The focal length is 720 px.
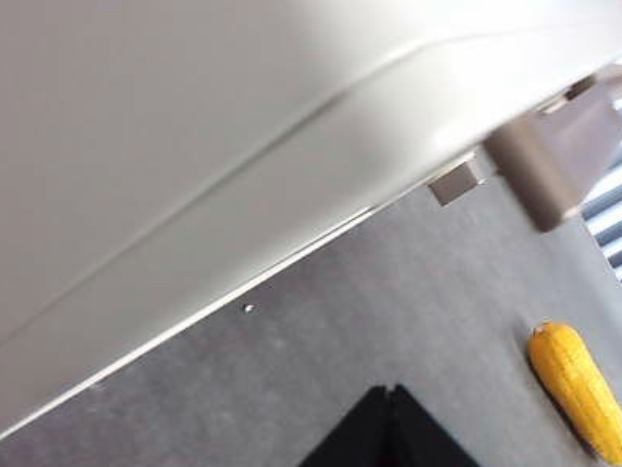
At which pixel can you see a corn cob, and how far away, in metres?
(580, 391), 0.553 metres

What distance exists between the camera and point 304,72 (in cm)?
9.2

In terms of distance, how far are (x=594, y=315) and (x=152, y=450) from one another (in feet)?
1.969

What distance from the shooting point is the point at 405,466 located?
97mm

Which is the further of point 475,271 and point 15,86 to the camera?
point 475,271

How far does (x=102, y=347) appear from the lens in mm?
121

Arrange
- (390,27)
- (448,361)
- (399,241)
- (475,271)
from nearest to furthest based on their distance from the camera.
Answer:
(390,27), (448,361), (399,241), (475,271)

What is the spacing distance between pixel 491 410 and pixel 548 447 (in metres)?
0.077

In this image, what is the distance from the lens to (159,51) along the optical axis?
0.098 m

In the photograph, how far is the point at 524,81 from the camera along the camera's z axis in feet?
0.367

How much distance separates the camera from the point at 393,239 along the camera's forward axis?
1.653ft

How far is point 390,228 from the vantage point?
50.8cm

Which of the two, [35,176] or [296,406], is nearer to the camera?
[35,176]

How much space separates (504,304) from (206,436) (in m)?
0.353

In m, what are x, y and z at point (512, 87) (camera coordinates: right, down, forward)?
(0.030, -0.022, 0.106)

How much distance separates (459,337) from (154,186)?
1.410ft

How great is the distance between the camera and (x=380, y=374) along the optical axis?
0.415 meters

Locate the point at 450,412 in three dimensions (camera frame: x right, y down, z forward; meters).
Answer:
(0.089, 0.115, 0.450)
